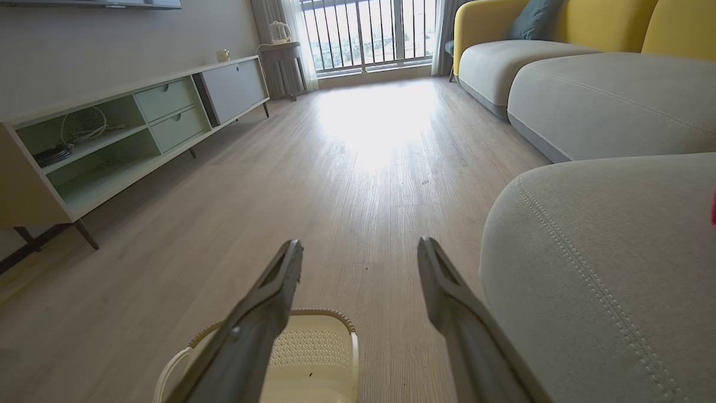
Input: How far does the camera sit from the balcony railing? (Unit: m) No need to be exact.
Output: 3.2 metres
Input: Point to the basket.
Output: (317,346)
